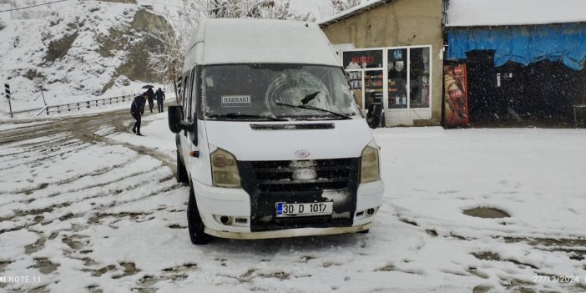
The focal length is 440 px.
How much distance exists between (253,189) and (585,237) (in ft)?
12.5

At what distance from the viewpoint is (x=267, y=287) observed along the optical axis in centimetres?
385

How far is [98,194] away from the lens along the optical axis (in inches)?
295

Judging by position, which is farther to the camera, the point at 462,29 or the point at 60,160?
the point at 462,29

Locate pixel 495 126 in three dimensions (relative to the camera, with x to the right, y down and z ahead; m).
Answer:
(7.20, -0.71, 15.78)

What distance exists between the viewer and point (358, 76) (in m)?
15.5

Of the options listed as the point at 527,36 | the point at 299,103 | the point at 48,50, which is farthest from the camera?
the point at 48,50

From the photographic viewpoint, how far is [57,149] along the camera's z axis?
13.1 meters

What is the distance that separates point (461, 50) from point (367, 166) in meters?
11.6

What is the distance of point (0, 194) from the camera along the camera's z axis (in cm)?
762

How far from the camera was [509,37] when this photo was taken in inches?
567

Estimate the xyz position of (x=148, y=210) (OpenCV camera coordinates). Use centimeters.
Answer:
(-210, 93, 645)

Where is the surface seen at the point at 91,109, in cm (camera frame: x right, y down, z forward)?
(-1799, -328, 3959)

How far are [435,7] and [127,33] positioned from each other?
60.9m

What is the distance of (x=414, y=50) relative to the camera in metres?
14.9

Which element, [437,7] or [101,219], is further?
[437,7]

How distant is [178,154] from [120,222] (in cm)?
238

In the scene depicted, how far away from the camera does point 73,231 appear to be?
5.55m

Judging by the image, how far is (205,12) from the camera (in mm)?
22734

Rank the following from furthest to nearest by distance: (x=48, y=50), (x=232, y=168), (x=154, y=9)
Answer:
(x=154, y=9) > (x=48, y=50) > (x=232, y=168)

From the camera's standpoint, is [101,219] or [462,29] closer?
[101,219]

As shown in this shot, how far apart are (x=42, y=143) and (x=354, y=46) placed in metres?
11.1

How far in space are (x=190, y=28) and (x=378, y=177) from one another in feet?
66.2
